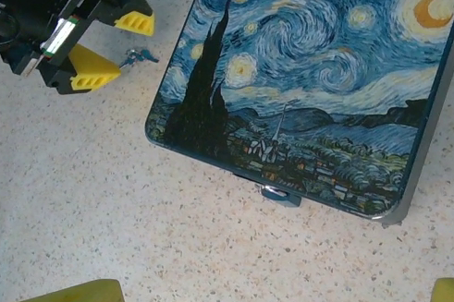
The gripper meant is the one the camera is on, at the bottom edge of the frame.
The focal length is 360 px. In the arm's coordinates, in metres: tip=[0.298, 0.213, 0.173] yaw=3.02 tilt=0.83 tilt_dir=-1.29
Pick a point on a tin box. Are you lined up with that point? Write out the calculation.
Tin box: pixel (315, 77)
Where the gripper would land if lowered straight down: (373, 279)
Offset right in the image ≈ -0.009 m
Offset up in the image ≈ 0.110 m
Image right, in the arm's axes = (cos(yaw), sin(yaw)) = (cos(3.02), sin(3.02)) = (-0.993, 0.121)
Image up, in the arm's axes = (-sin(yaw), cos(yaw)) = (-0.121, -0.993)
Move = offset right · image right + offset up · image up = -0.009 · (-0.993, 0.121) + 0.110 · (-0.121, -0.993) = (-0.004, -0.110) m
Target = tip + move = (0.298, 0.213) + (-0.004, -0.110) = (0.294, 0.103) m
Length of the move = √((-0.004)² + (-0.110)²) = 0.110 m
Lined up (within 0.02 m)? 0.110 ≥ 0.02, so no
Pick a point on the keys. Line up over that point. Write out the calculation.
Keys: pixel (141, 54)
Where the gripper would land if lowered straight down: (373, 279)
Offset right in the image ≈ -0.214 m
Offset up in the image ≈ 0.222 m
Image right, in the arm's axes = (cos(yaw), sin(yaw)) = (cos(3.02), sin(3.02)) = (-0.993, 0.121)
Image up, in the arm's axes = (-sin(yaw), cos(yaw)) = (-0.121, -0.993)
Move = offset right · image right + offset up · image up = -0.214 · (-0.993, 0.121) + 0.222 · (-0.121, -0.993) = (0.186, -0.246) m
Target = tip + move = (0.298, 0.213) + (0.186, -0.246) = (0.484, -0.033) m
Length of the move = √(0.186² + (-0.246)²) = 0.308 m
Already lined up (within 0.02 m)? 0.308 ≥ 0.02, so no
